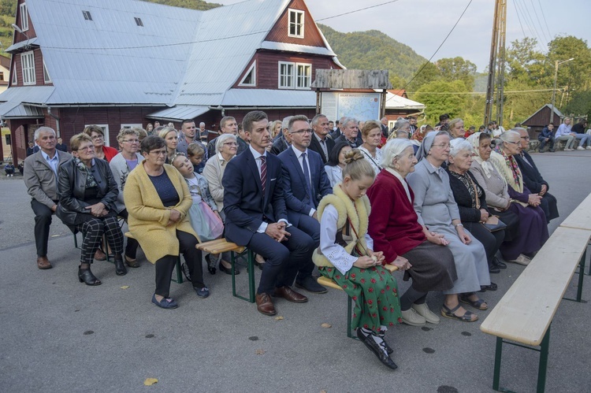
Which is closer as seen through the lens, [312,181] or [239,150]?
[312,181]

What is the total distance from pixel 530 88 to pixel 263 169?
6923 cm

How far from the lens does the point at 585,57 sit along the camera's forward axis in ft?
217

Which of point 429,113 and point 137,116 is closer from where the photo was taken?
point 137,116

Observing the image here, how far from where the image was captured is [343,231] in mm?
4070

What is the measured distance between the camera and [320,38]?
2747 centimetres

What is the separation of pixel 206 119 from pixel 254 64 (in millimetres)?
3941

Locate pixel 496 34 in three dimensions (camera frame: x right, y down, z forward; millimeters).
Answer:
(8616, -6947, 19672)

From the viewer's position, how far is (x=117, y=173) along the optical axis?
620 centimetres

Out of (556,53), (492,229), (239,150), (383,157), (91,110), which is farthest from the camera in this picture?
(556,53)

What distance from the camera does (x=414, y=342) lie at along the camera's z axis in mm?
4141

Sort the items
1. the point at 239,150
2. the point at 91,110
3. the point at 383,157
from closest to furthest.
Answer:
the point at 383,157
the point at 239,150
the point at 91,110

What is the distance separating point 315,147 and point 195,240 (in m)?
2.68

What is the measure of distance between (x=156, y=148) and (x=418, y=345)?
10.7ft

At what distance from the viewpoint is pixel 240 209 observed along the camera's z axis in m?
4.80

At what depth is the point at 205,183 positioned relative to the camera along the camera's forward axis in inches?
235

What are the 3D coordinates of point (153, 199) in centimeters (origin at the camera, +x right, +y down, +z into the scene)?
(-152, 3, 493)

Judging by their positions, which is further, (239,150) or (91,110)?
(91,110)

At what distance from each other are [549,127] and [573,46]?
56.3 meters

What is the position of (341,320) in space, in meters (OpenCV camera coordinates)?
(0.46, 1.22, 4.54)

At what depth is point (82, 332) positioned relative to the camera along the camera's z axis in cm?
425

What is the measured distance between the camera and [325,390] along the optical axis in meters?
3.38

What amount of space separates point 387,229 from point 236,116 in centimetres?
2108
